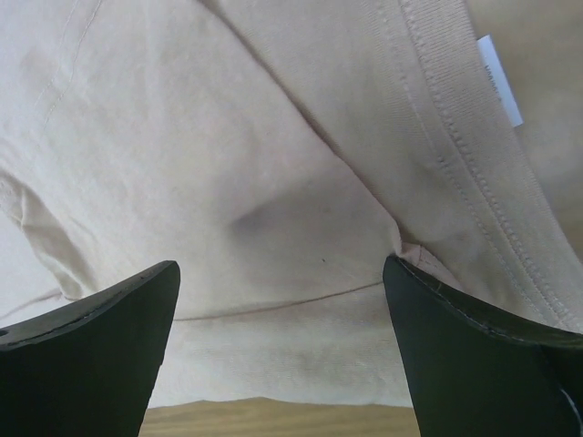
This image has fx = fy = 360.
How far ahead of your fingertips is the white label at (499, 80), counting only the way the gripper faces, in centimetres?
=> Around 2.5 centimetres
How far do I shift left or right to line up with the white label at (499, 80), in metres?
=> Right by 0.070 metres
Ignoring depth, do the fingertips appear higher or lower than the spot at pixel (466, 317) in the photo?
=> Higher
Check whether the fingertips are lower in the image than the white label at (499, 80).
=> Yes
